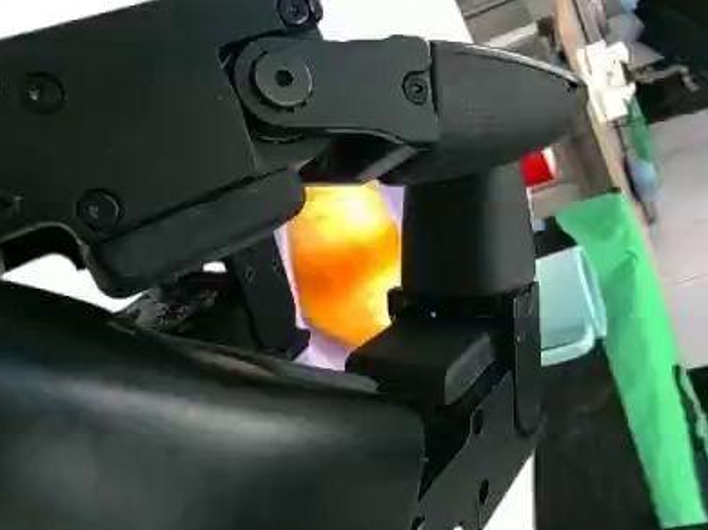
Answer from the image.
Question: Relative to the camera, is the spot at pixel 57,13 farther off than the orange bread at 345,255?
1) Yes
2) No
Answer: 2)

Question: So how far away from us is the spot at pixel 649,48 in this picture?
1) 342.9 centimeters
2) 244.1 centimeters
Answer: 2)

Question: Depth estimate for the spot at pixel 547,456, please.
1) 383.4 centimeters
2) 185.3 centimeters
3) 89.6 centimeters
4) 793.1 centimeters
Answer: 3)

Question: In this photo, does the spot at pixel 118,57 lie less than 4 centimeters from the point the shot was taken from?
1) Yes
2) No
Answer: 2)

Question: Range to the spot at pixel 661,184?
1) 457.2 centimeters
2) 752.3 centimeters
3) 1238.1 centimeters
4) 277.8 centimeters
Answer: 4)

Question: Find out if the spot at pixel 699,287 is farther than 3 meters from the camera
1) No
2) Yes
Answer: 1)

